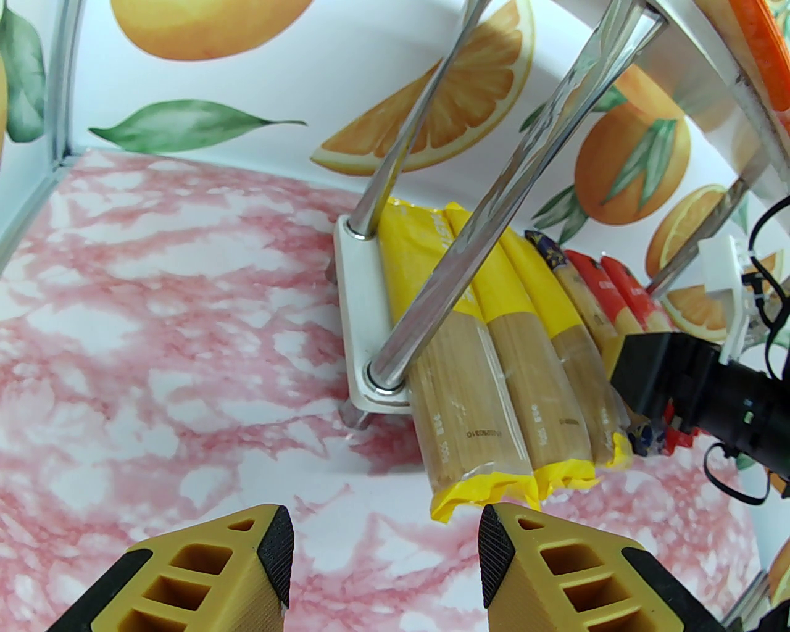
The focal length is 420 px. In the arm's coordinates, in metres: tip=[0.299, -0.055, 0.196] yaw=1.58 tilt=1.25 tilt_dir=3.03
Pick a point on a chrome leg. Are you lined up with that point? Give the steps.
Chrome leg: pixel (629, 24)
Going straight down, the gripper lands at: (263, 580)
Offset right in the image ≈ 0.052 m
Offset up in the image ≈ 0.110 m
Image right, in the arm's axes = (cos(yaw), sin(yaw)) = (cos(1.58), sin(1.58)) = (-0.009, 1.000)
Image up, in the arm's axes = (-sin(yaw), cos(yaw)) = (-1.000, -0.009)
Move = offset right · image right + offset up · image up = 0.052 · (-0.009, 1.000) + 0.110 · (-1.000, -0.009) = (-0.110, 0.051) m
Goal = tip + move = (0.299, -0.055) + (-0.110, 0.051) = (0.189, -0.004) m
Length of the move = √((-0.110)² + 0.051²) = 0.121 m
Lined up (within 0.02 m)? 0.121 ≥ 0.02, so no
